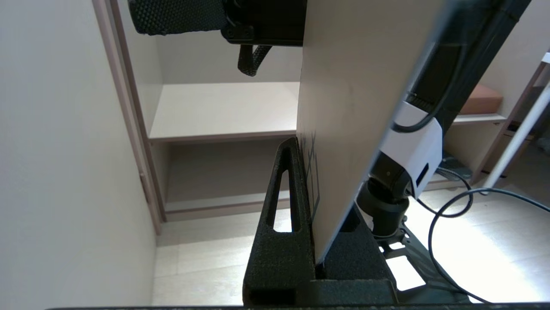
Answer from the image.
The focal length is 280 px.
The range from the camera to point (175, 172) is 1333 mm.
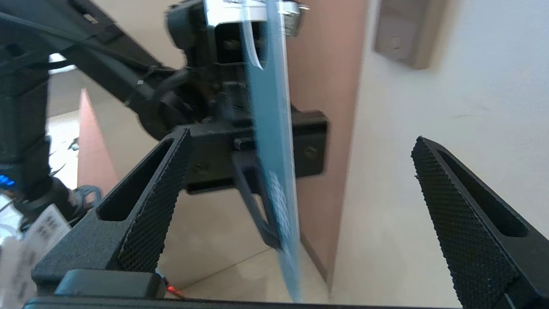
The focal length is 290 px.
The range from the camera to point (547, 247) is 70 mm.
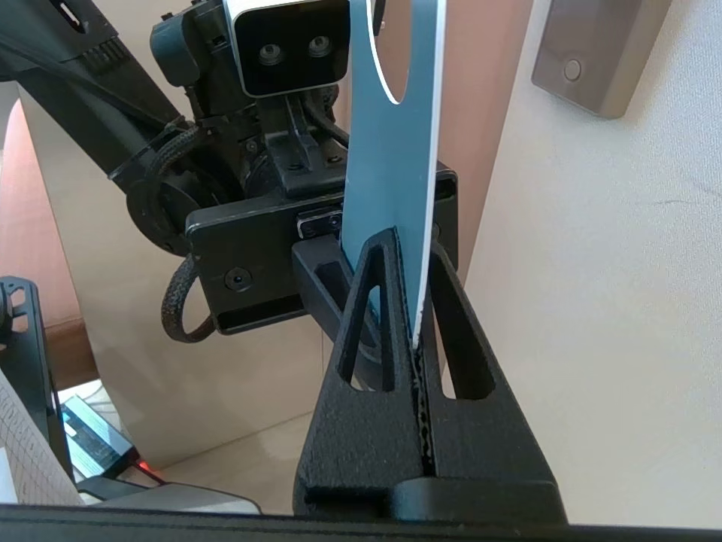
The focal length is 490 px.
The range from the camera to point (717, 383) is 306 mm.
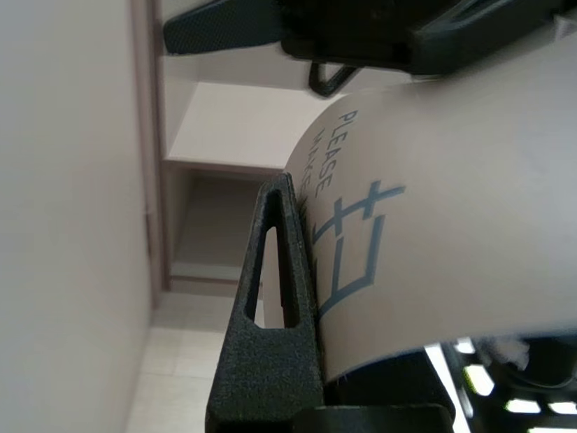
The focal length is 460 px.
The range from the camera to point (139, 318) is 943 mm.
